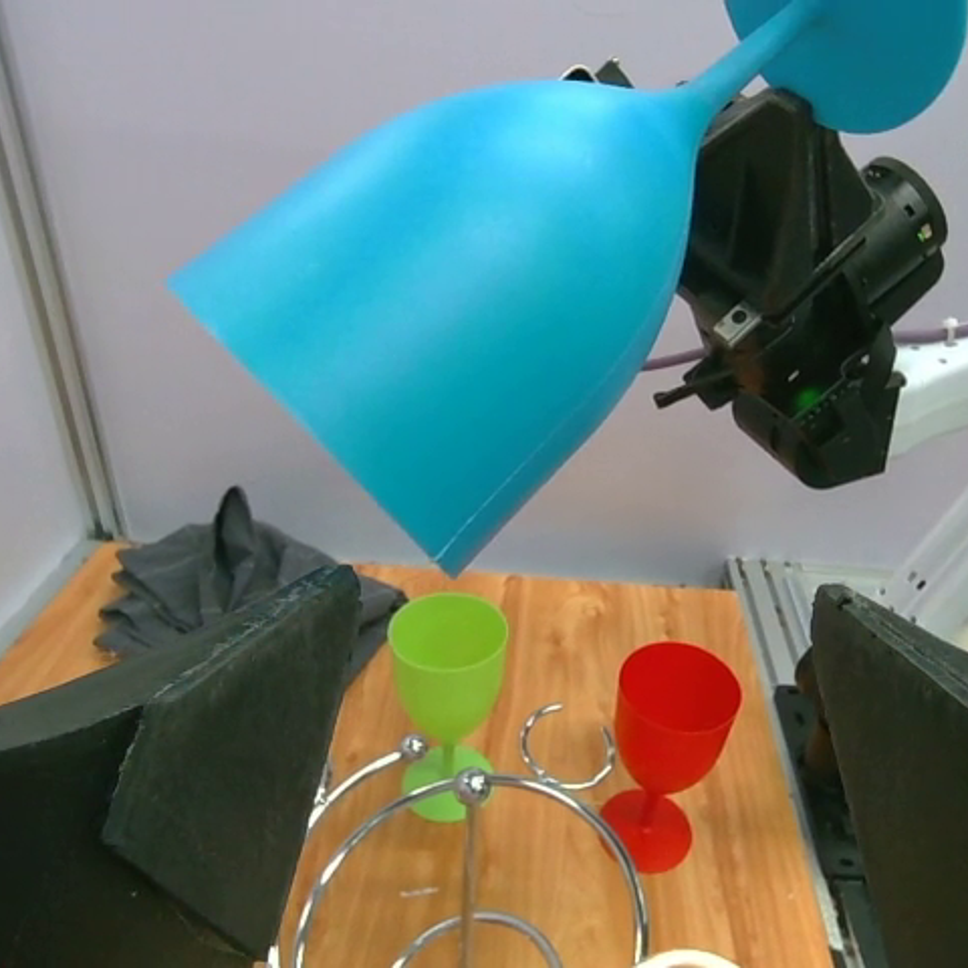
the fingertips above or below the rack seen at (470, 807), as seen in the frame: Above
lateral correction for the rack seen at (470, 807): Left
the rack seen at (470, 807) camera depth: 0.282 meters
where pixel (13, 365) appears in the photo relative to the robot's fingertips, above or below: Above
